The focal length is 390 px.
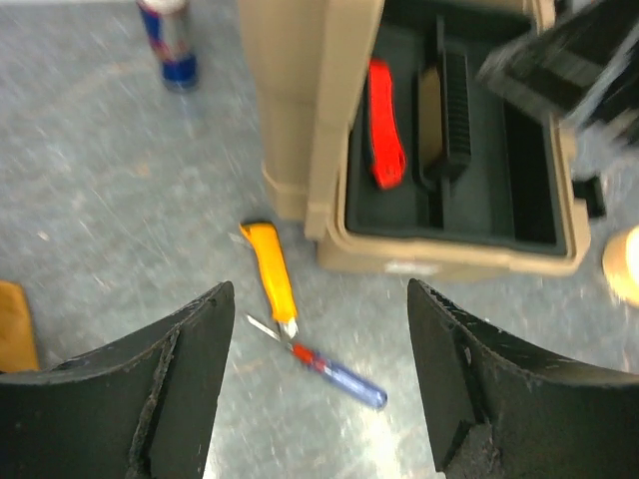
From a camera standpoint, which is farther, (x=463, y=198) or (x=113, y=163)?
(x=113, y=163)

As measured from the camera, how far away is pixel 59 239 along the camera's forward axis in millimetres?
430

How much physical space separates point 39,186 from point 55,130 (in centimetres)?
7.3

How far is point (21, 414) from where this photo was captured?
48mm

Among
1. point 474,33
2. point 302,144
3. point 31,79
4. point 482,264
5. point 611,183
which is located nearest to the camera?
point 302,144

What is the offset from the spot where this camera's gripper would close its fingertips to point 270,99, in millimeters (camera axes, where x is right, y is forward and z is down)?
(-21, 12, -78)

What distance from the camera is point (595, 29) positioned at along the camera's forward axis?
0.184m

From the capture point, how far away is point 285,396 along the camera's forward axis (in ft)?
1.409

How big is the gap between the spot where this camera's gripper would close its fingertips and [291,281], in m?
0.321

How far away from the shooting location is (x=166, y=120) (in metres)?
0.495

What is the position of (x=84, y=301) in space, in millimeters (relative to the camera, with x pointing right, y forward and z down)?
(-260, 418, 66)

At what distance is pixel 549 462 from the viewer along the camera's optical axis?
0.061 meters

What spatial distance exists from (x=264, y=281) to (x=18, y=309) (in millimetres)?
250

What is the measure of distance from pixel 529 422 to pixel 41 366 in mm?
473

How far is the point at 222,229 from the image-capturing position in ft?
1.538

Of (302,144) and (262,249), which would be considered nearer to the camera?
(302,144)

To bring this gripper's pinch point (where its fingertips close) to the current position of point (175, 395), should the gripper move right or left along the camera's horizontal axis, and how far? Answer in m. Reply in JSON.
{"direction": "left", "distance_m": 0.033}

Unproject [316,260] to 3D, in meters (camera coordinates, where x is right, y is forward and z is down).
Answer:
(-0.012, 0.480, 0.025)

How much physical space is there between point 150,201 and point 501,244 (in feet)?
1.260

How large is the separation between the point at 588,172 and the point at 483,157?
30.9cm

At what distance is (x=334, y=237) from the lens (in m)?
0.310

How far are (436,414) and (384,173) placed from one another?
27.8 cm

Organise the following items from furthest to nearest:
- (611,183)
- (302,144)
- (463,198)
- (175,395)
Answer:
(611,183)
(463,198)
(302,144)
(175,395)

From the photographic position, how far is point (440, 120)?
0.367 metres

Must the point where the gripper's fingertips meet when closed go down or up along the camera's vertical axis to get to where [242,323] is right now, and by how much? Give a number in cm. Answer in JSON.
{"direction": "down", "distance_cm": 7.5}

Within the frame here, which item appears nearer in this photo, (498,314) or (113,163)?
(113,163)

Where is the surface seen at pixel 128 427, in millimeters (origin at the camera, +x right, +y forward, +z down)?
(-35, 68, 33)
